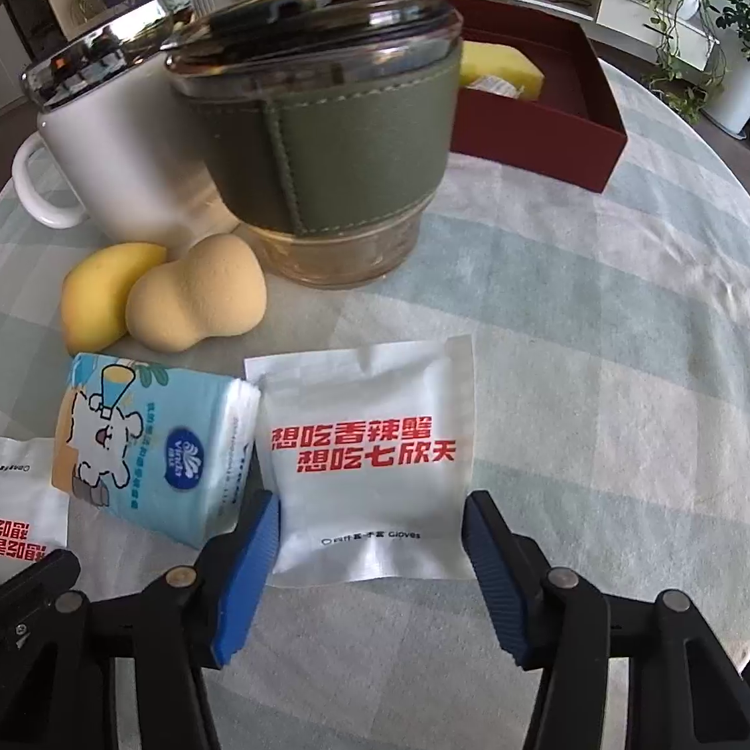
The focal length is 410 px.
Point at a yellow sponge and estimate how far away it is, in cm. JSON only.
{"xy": [481, 60], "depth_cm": 19.1}
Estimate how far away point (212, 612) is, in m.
0.068
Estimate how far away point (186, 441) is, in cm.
11.2
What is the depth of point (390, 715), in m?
0.104
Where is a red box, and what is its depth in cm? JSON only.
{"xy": [569, 135], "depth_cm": 15.3}
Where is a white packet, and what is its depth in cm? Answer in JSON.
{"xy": [363, 438], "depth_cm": 12.5}
